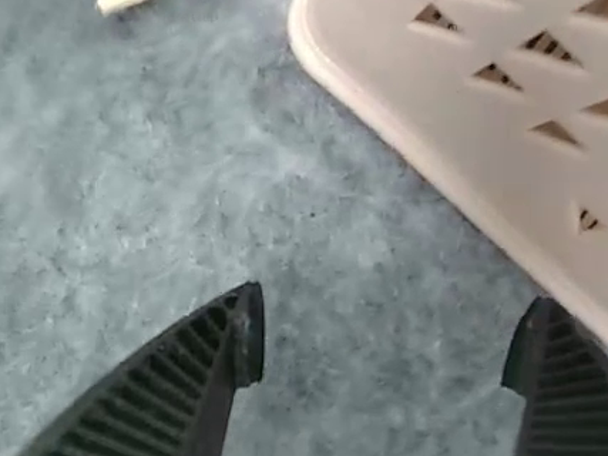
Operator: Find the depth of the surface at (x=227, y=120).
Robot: approx. 0.156 m
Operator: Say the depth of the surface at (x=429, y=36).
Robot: approx. 0.128 m
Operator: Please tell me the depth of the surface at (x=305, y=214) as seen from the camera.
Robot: approx. 0.159 m
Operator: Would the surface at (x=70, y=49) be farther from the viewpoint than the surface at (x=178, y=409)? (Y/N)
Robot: Y
